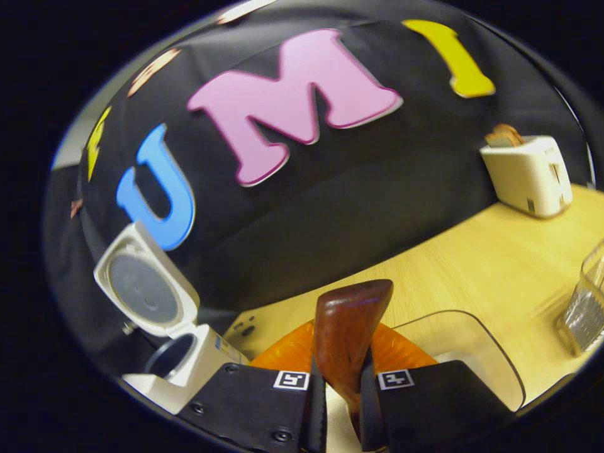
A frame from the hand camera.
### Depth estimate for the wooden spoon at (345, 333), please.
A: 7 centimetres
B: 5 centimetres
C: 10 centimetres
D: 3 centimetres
A

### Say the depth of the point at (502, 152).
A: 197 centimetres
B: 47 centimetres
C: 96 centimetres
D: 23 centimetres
D

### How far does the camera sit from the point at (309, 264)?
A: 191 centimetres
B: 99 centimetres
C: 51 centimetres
C

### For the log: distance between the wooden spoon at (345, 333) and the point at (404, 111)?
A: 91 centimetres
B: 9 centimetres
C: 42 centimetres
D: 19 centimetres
C

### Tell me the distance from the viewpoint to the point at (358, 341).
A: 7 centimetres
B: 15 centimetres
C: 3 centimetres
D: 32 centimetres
A

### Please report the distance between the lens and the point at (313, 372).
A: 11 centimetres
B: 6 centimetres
B

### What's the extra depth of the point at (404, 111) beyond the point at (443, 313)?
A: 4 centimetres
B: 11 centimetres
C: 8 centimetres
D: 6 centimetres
C

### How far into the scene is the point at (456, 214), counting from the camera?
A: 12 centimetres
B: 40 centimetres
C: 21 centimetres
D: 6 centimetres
B

